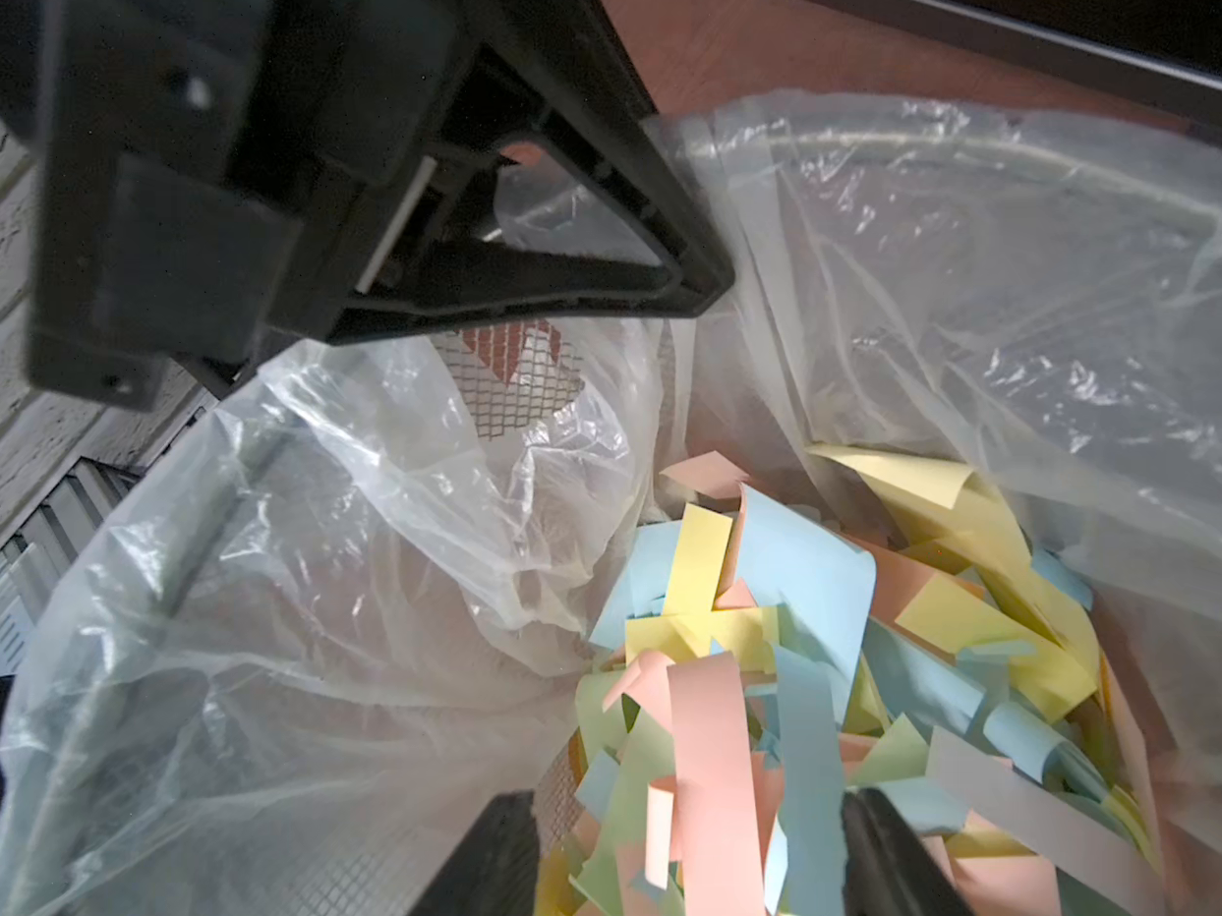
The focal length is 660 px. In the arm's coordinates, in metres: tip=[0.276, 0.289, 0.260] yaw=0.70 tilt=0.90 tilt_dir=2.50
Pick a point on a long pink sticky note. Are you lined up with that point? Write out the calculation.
Long pink sticky note: at (711, 815)
Where the gripper would land if lowered vertically: (776, 803)
Gap right in the image ~ -0.016 m
Gap up in the image ~ -0.002 m
Image right, in the arm's axes = (cos(yaw), sin(yaw)) = (cos(0.70), sin(0.70)) = (0.765, 0.644)
Image up, in the arm's axes = (-sin(yaw), cos(yaw)) = (-0.644, 0.765)
Move = gap right * image right + gap up * image up = -0.016 * (0.765, 0.644) + (-0.002) * (-0.644, 0.765) = (-0.011, -0.012) m
Goal = tip + move = (0.276, 0.289) + (-0.011, -0.012) = (0.265, 0.277) m
Distance to move = sqrt((-0.011)**2 + (-0.012)**2) = 0.016 m
Lined up (within 0.02 m)? 0.016 < 0.02, so yes
